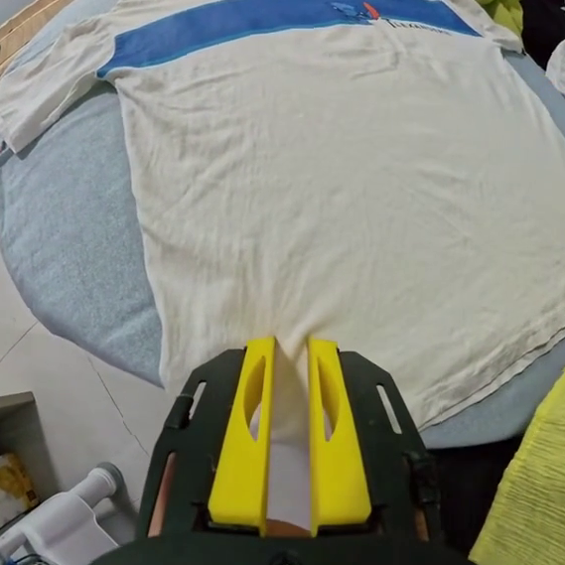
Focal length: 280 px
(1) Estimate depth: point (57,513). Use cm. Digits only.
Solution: 47.2
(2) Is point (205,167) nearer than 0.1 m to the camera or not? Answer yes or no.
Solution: No
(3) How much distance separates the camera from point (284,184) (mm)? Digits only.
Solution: 213
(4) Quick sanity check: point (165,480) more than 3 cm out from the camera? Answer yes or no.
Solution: Yes
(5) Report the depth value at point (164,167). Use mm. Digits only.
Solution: 214
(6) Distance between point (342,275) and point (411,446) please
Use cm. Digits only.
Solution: 14.1
